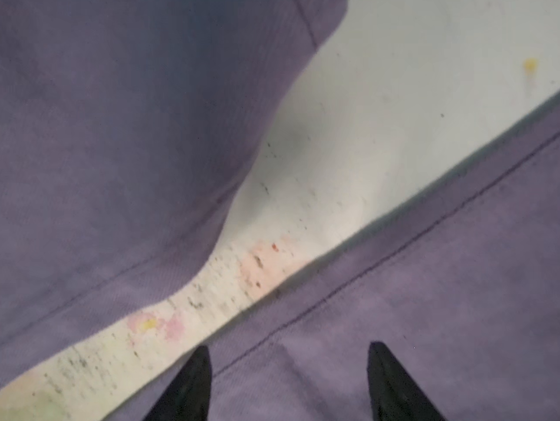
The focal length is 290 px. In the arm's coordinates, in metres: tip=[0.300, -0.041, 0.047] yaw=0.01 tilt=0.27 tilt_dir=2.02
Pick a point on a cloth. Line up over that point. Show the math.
Cloth: at (84, 56)
Going straight down, the gripper lands at: (291, 290)
Offset right in the picture ≈ -0.071 m
Offset up in the picture ≈ 0.089 m
Picture right, in the arm's axes = (cos(yaw), sin(yaw)) = (cos(0.01), sin(0.01)) = (1.000, 0.010)
Picture up, in the arm's axes = (-sin(yaw), cos(yaw)) = (-0.010, 1.000)
Move = offset right × picture right + offset up × picture up = -0.071 × (1.000, 0.010) + 0.089 × (-0.010, 1.000) = (-0.072, 0.088) m
Goal = tip + move = (0.300, -0.041) + (-0.072, 0.088) = (0.228, 0.047) m
Length of the move = √((-0.072)² + 0.088²) = 0.114 m
Lined up to begin with (within 0.02 m)? 0.114 ≥ 0.02, so no
